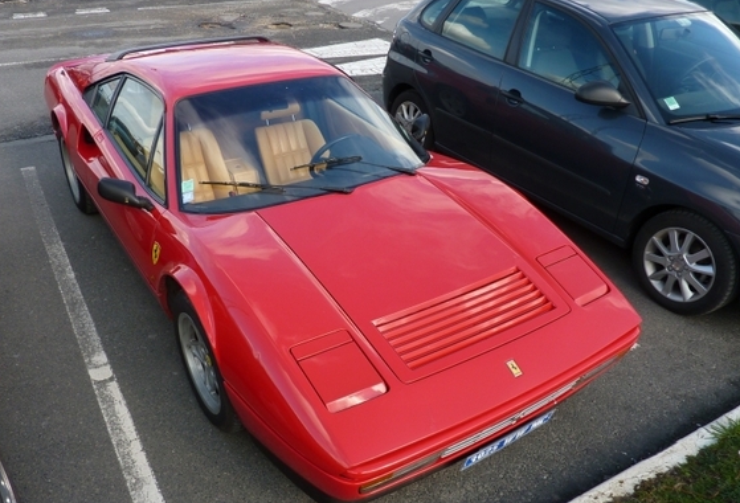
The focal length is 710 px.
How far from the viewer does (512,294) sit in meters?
3.20

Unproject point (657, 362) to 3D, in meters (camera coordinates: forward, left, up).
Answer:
(4.03, -1.62, -0.62)

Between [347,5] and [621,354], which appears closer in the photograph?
[621,354]

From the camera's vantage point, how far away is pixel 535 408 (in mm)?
2897

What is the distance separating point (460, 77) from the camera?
561 cm

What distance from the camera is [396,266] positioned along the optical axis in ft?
10.6

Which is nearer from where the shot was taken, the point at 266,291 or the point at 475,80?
the point at 266,291

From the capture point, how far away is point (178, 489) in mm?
3122

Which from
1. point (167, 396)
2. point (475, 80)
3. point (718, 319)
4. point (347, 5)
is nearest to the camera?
point (167, 396)

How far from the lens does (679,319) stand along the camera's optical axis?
4.40m

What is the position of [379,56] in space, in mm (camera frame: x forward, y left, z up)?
(10024, -129, 2735)

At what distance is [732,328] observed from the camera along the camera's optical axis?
4.35m

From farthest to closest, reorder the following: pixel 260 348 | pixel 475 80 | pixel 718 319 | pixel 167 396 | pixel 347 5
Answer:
pixel 347 5
pixel 475 80
pixel 718 319
pixel 167 396
pixel 260 348

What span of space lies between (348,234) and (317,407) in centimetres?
99

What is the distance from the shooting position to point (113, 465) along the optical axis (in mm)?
3243

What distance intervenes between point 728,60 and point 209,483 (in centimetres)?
428

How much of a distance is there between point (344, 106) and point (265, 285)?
57.8 inches

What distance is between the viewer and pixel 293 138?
3832 millimetres

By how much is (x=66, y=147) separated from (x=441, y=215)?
3.18 m

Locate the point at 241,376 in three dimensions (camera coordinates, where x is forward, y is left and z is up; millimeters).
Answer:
(2863, 519, -505)

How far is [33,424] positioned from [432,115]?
3870mm

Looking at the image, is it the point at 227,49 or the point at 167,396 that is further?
the point at 227,49

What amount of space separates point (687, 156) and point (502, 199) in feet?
4.20
